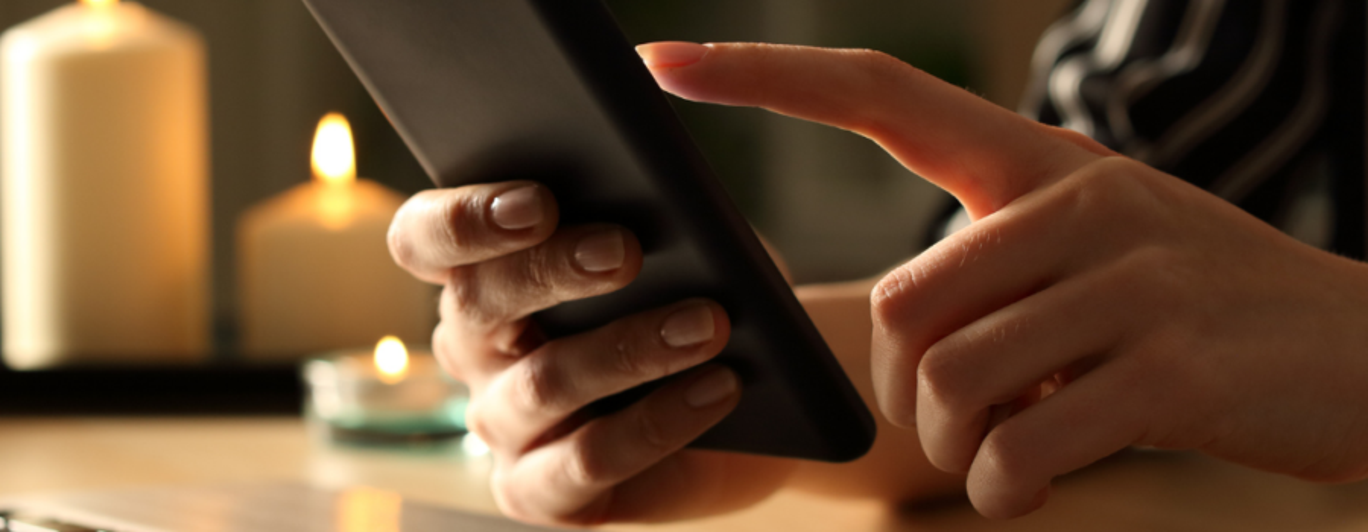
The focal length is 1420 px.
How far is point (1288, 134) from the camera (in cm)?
62.7
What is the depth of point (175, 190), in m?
0.669
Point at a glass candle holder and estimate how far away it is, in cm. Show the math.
Pixel: (385, 397)
Edges: (309, 386), (464, 408)
Size in pixels = √((464 − 309)² + (408 − 386)²) = 157 px
Actual size ≈ 6.0 cm
Distance = focal length × actual size / size in pixels = 1420 × 6.0 / 157 = 54.3 cm
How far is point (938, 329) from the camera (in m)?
0.310
